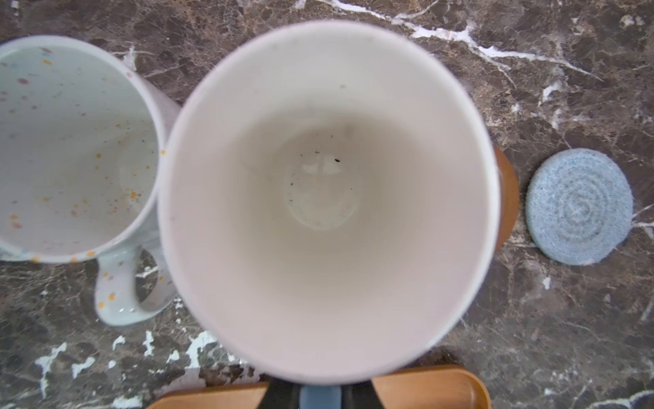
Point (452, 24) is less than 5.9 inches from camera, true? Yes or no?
no
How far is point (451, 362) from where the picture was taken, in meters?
0.217
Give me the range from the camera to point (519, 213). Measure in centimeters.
22.0
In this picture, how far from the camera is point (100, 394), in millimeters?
195
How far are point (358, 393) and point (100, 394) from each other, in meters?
0.260
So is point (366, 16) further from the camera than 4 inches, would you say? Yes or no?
yes
